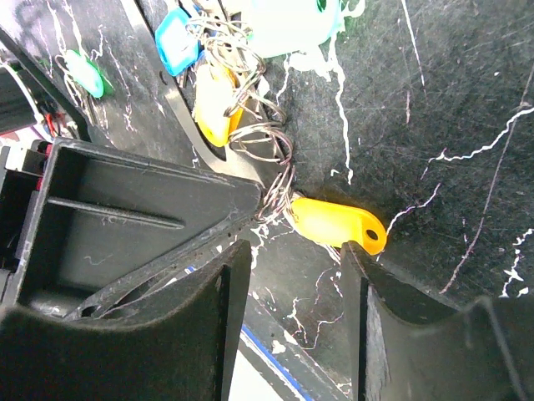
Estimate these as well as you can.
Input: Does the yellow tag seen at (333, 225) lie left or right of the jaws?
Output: right
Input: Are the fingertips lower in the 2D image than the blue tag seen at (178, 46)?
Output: yes
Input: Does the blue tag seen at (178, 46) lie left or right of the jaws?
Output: left
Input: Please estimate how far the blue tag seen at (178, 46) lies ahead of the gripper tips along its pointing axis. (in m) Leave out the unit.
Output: 0.082
